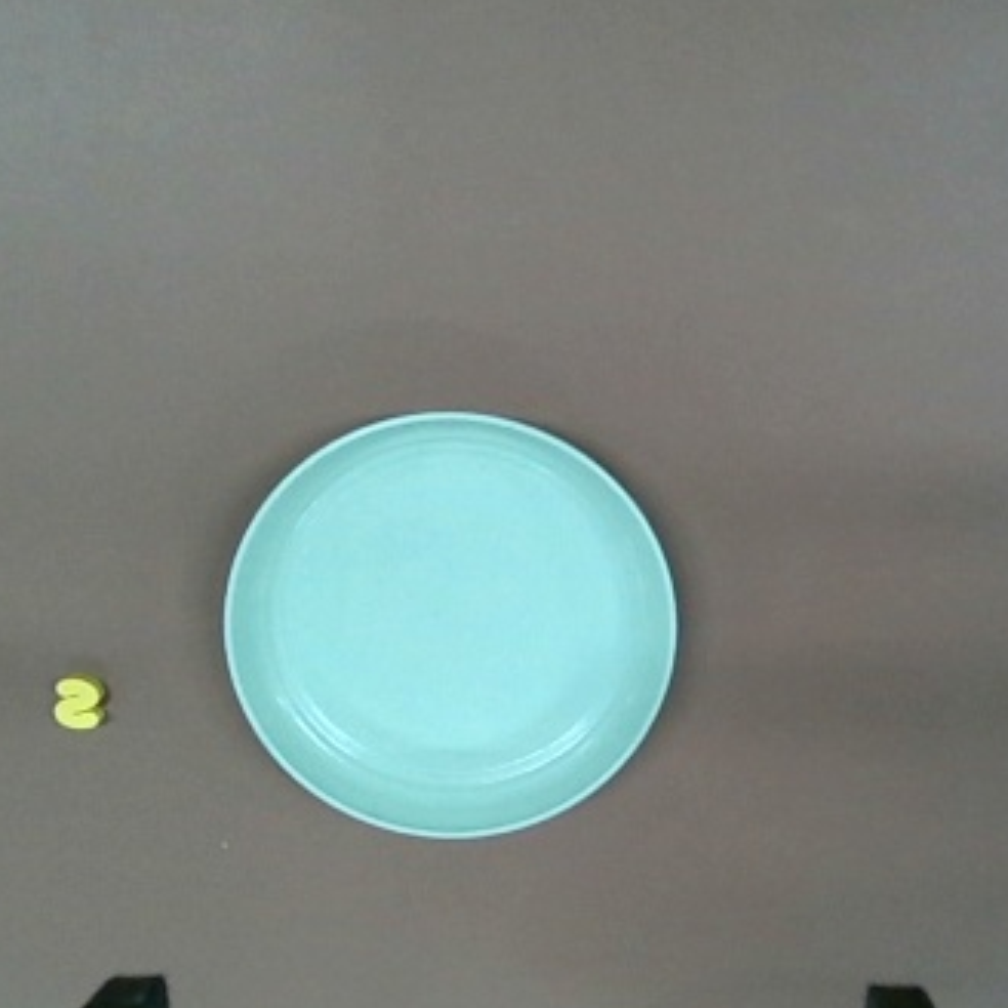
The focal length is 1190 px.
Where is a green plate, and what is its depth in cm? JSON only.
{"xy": [453, 622], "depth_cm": 54.6}
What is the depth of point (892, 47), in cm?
48.5
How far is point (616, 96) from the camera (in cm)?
48.6
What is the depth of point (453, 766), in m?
0.565
